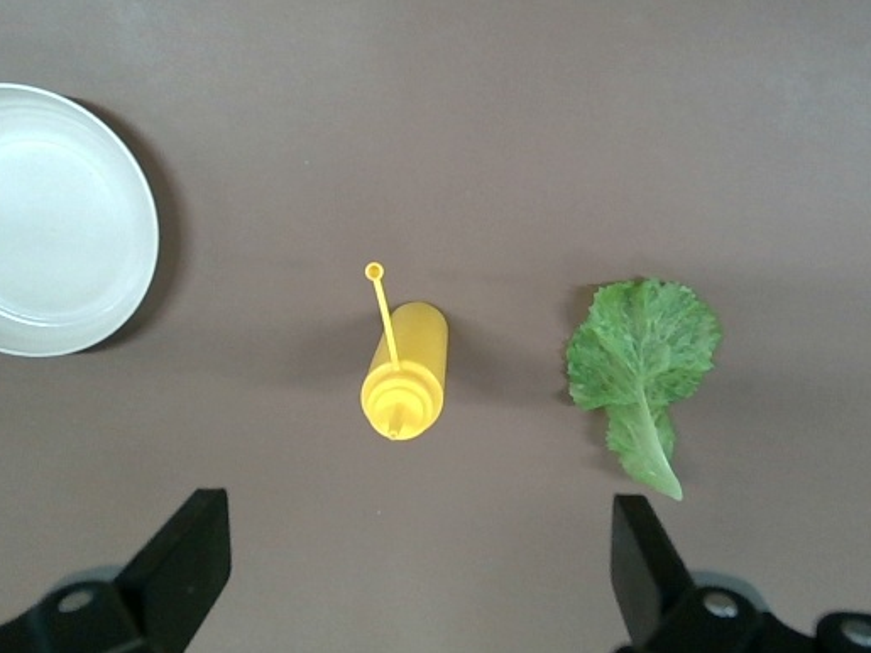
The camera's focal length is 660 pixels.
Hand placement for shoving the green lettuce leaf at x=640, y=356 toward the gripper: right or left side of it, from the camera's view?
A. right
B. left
A
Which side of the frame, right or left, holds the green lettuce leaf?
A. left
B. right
B
